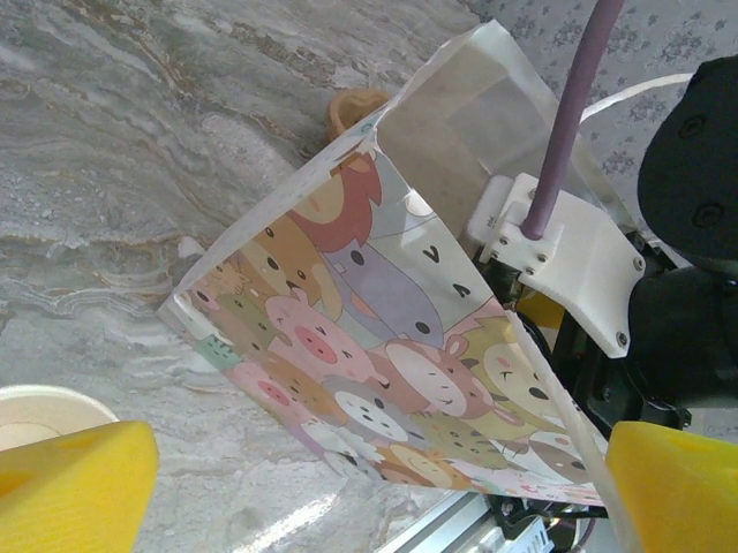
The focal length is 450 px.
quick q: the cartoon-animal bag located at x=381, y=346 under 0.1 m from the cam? No
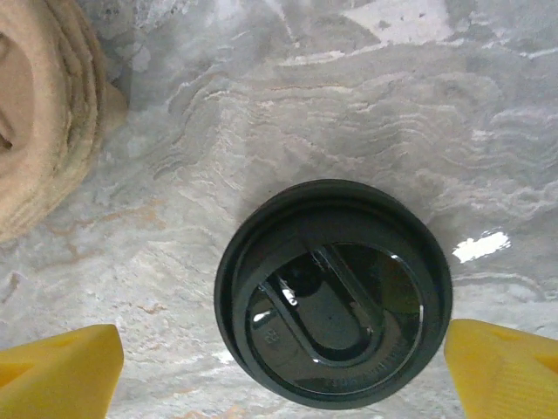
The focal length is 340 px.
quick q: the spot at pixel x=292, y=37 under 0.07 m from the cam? No
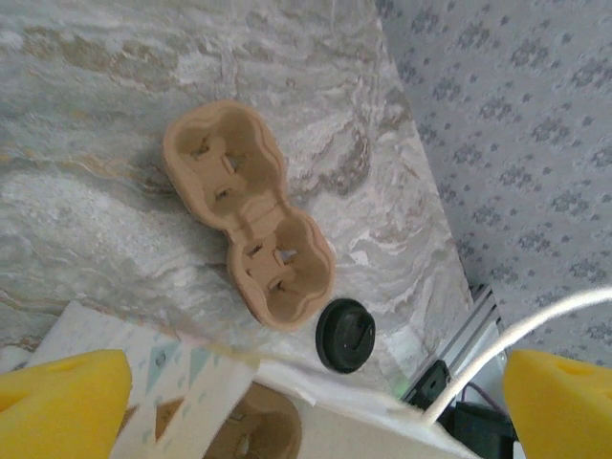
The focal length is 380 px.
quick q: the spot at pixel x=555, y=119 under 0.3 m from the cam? No
